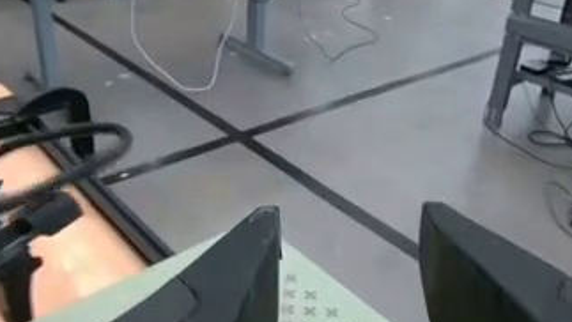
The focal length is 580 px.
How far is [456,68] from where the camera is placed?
338.7 centimetres

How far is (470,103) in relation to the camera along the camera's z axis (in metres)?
2.957

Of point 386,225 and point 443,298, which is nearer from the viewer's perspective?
point 443,298

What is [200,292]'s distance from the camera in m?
0.071

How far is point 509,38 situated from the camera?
8.462 ft

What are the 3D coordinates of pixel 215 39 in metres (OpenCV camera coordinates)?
(-0.443, -0.763, 3.575)

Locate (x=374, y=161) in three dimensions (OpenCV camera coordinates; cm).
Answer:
(37.2, 0.2, 241.6)

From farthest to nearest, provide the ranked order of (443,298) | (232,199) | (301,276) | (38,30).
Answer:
(38,30) → (232,199) → (301,276) → (443,298)

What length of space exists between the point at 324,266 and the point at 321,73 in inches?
63.04

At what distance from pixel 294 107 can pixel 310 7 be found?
1676 millimetres

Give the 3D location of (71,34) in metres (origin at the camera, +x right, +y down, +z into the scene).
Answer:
(-1.331, -0.788, 3.532)

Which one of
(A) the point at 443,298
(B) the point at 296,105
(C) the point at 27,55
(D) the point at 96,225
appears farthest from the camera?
(C) the point at 27,55

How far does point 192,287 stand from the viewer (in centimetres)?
7.2

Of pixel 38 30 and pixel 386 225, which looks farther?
pixel 38 30

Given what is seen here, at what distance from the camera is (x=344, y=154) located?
244.6 cm

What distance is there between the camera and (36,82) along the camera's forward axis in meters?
2.848

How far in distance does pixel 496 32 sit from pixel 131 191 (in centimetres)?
293.6

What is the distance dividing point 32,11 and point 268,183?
130.4 centimetres

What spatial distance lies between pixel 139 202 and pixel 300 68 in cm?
150.7

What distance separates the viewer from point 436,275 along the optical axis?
96 millimetres

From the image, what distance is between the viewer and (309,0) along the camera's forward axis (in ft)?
14.369

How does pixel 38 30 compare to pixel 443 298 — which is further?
pixel 38 30

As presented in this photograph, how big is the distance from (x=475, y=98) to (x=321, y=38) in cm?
112.8
